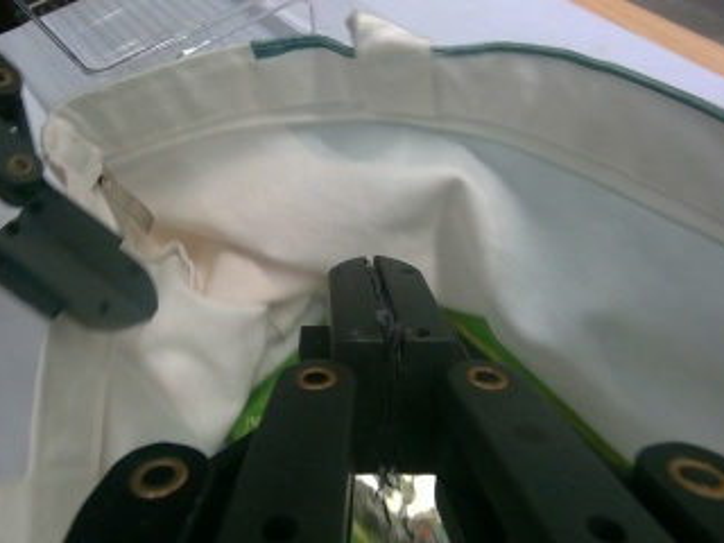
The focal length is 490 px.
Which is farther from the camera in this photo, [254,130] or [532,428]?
[254,130]

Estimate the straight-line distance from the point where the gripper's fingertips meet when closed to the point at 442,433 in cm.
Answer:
4.2

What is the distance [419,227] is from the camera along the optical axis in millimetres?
176

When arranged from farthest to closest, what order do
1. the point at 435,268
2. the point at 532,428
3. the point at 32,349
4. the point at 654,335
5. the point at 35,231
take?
the point at 32,349, the point at 435,268, the point at 654,335, the point at 35,231, the point at 532,428

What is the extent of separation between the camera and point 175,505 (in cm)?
5.0

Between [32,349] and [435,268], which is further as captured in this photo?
[32,349]

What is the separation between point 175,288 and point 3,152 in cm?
7.8

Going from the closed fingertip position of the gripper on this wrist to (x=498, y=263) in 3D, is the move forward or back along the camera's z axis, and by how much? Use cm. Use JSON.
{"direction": "forward", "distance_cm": 5.8}

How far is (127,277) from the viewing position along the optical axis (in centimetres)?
13.1

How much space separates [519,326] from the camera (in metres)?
0.178

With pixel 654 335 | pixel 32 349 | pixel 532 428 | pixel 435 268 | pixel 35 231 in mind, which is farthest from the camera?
pixel 32 349

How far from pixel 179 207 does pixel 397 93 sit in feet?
0.307

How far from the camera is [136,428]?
0.161 meters

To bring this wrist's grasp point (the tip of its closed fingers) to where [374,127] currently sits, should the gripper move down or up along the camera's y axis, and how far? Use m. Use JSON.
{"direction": "up", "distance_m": 0.055}

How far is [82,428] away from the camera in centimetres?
13.8

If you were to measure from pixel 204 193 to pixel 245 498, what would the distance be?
15.2 cm

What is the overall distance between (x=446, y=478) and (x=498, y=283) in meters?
0.108

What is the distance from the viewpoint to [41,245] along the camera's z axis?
0.120 meters

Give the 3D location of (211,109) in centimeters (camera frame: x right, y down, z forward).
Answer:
(-5.2, -5.6, 16.6)

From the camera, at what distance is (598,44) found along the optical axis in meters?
0.333

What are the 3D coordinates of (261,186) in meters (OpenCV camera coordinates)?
(-0.037, -0.031, 0.178)

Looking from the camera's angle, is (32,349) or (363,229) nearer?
(363,229)

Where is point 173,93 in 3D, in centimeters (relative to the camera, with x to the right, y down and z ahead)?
(-6.3, -5.9, 16.0)

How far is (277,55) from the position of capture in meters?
0.151

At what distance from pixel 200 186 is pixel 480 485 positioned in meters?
0.154

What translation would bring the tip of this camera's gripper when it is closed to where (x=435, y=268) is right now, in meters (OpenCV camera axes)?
(0.026, -0.008, 0.074)

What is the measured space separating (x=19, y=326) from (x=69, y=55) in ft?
0.688
